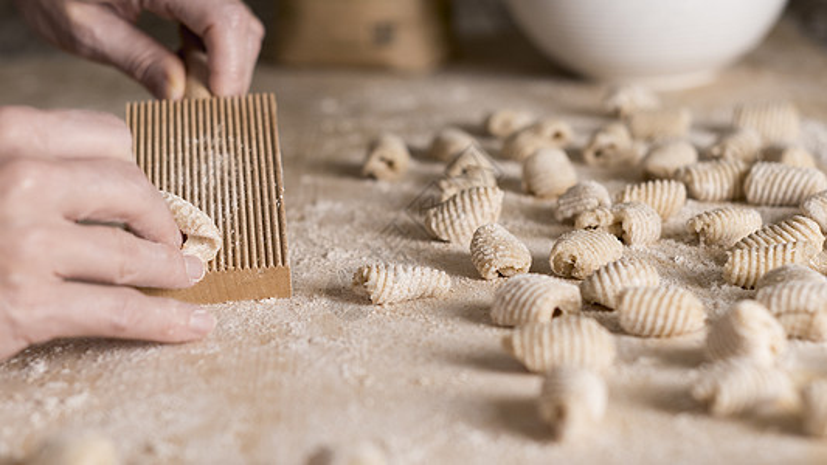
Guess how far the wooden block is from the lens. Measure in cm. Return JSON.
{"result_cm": 53.2}
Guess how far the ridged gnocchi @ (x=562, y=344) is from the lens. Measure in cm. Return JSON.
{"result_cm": 45.5}
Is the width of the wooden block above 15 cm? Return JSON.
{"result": false}
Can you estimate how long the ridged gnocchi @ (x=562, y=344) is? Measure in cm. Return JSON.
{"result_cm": 3.5}
